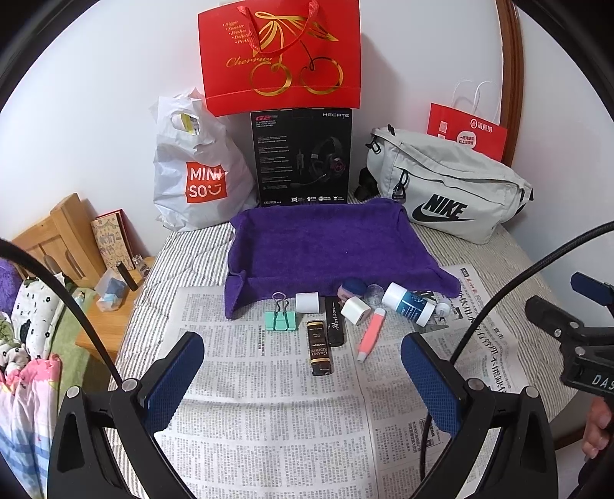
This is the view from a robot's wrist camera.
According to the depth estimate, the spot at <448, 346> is 0.273 m from the camera.
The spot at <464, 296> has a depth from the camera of 0.331 m.
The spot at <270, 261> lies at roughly 0.406 m from the camera.
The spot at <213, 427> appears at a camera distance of 0.210 m.
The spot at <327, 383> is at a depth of 0.254 m.
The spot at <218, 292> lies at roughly 0.363 m from the camera.
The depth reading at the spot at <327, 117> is 0.405 m.
